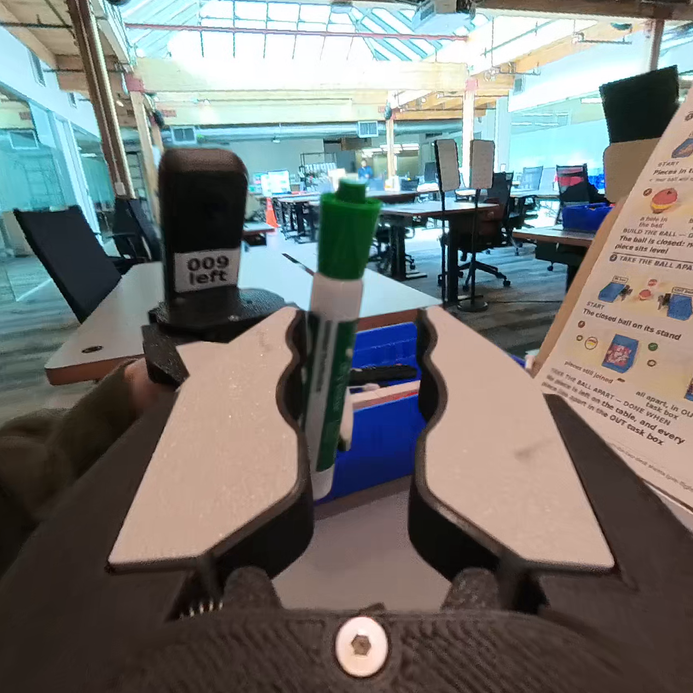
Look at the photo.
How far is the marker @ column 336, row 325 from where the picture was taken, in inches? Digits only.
5.4
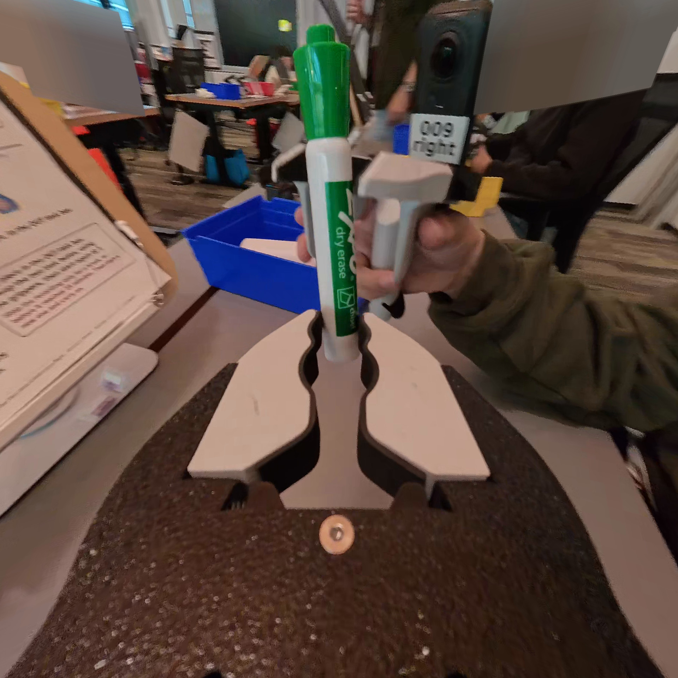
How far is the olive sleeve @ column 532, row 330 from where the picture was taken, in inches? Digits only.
11.2
